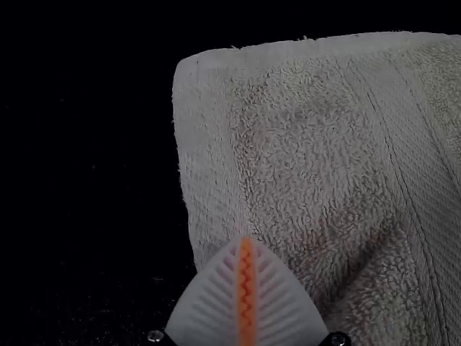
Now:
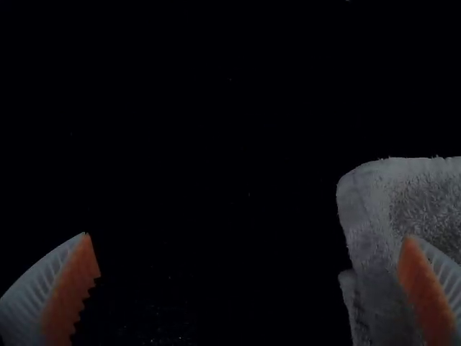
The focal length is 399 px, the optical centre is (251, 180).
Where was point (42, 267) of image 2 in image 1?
on the gripper
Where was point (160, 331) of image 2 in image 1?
out of view
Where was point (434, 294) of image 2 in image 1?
on the gripper
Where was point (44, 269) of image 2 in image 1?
on the gripper
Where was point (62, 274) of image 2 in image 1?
on the gripper
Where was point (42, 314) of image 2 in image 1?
on the gripper
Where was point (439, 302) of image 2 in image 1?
on the gripper
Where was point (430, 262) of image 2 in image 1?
on the gripper
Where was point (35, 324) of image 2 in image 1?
on the gripper
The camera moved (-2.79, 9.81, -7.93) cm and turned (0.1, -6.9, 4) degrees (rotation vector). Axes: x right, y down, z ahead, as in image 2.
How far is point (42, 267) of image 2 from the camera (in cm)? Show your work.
Match in image 1: it moves with the camera, so can't triangulate
Depth by eye: about 9.7 cm
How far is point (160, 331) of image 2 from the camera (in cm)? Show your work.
Match in image 1: out of view, so can't triangulate
Depth by eye: about 16.0 cm
